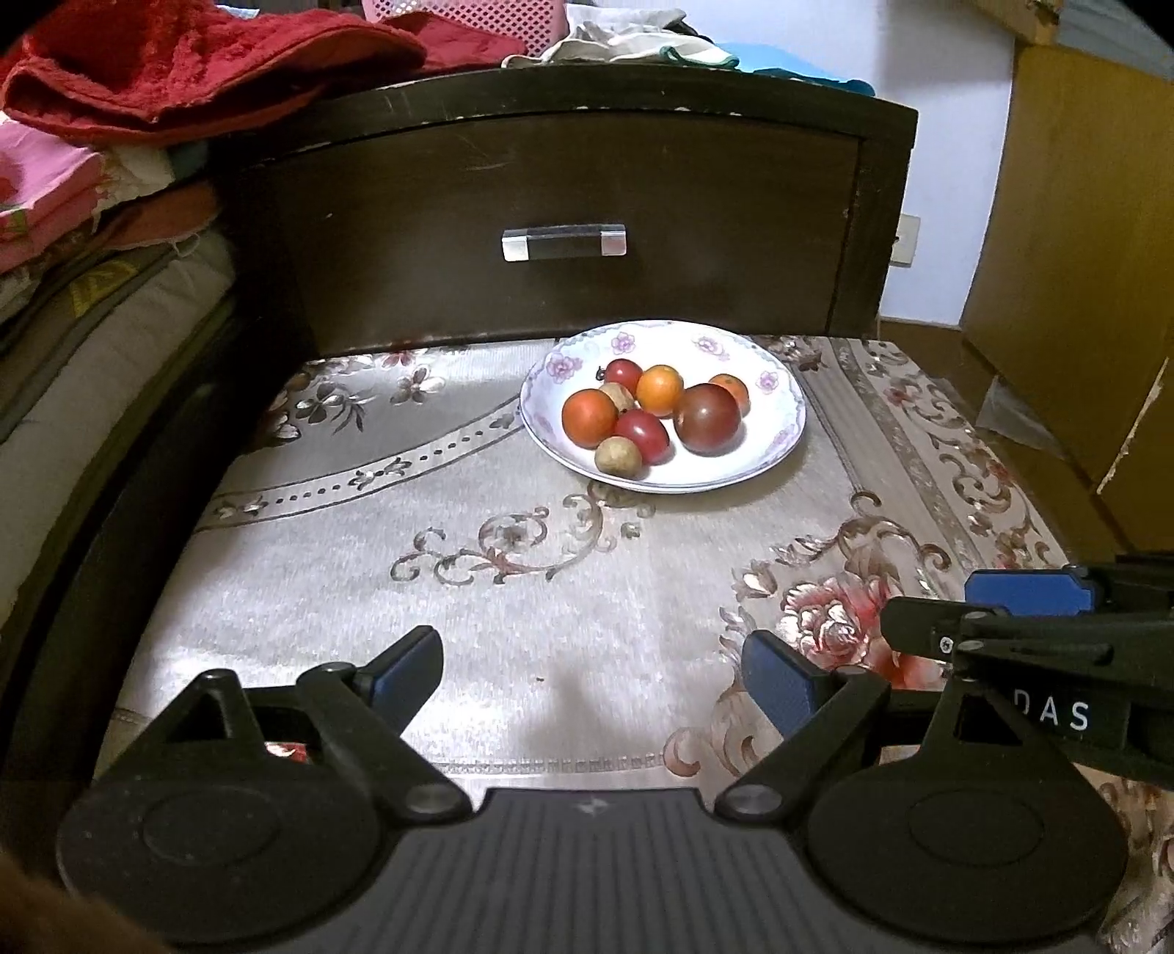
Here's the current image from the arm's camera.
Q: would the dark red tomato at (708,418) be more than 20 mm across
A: yes
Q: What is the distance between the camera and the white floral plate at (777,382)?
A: 34.4 cm
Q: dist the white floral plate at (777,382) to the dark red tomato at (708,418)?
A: 7.5 cm
